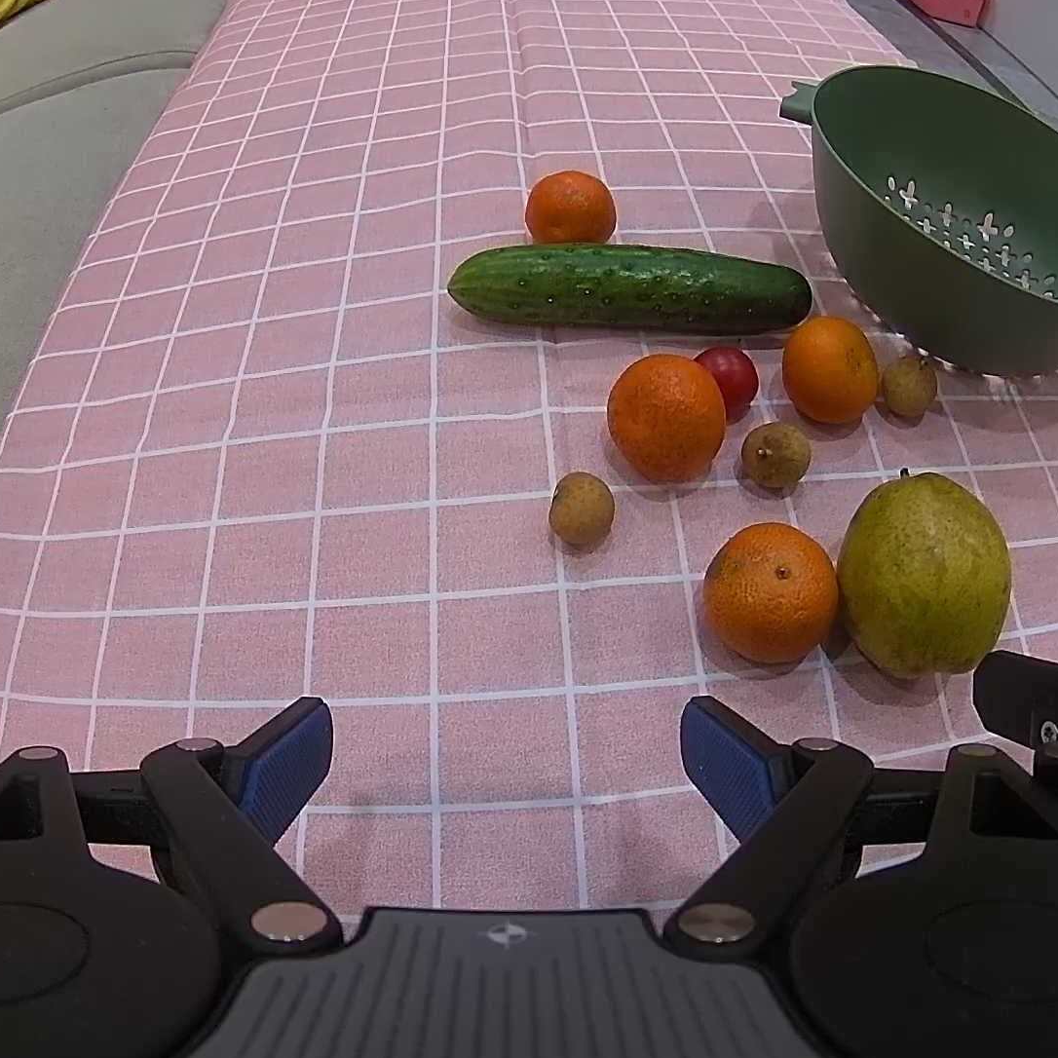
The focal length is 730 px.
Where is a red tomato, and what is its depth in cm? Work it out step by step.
Pixel: (727, 377)
Edge pixels: (715, 347), (750, 407)
Span in pixels = sqrt((750 - 715)^2 + (407 - 347)^2) = 69 px
Physical span: about 2.8 cm
Distance = focal length * physical span / span in pixels = 730 * 2.8 / 69 = 29.6 cm
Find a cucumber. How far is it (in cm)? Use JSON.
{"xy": [627, 287], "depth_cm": 28.6}
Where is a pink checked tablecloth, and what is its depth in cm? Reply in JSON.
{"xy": [327, 434], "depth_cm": 29.8}
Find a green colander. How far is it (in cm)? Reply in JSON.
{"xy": [978, 219], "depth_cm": 33.5}
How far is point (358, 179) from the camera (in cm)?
38.4
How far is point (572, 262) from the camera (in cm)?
28.7
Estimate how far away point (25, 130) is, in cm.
50.6
